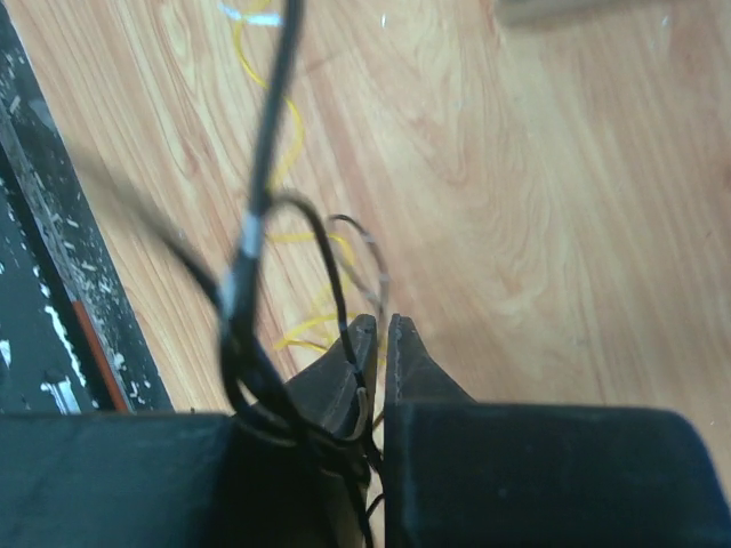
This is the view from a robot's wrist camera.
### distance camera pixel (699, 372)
~18.5 cm.

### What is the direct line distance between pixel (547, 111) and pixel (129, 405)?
~25.1 cm.

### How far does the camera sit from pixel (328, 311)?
~21.8 cm.

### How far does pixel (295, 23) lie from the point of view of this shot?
~20.6 cm.

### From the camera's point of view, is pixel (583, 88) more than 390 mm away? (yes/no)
No.

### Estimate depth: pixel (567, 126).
~18.6 cm.

